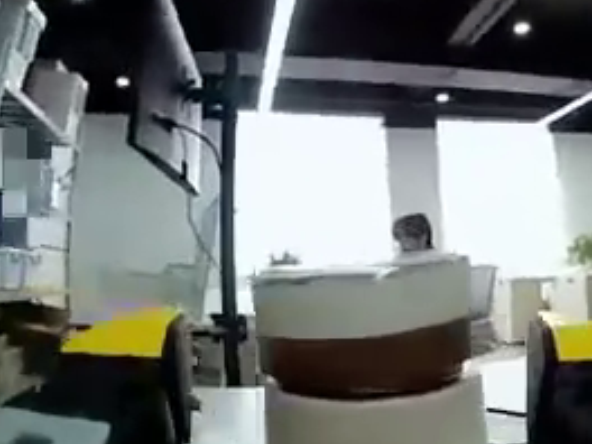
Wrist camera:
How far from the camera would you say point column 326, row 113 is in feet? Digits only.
15.8
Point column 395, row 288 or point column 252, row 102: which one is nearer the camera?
point column 395, row 288
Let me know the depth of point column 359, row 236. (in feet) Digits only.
15.1
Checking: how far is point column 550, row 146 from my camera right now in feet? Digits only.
16.4
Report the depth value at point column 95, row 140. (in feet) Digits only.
14.3
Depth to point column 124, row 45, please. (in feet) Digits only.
12.6
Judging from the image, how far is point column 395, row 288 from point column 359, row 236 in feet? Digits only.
14.9
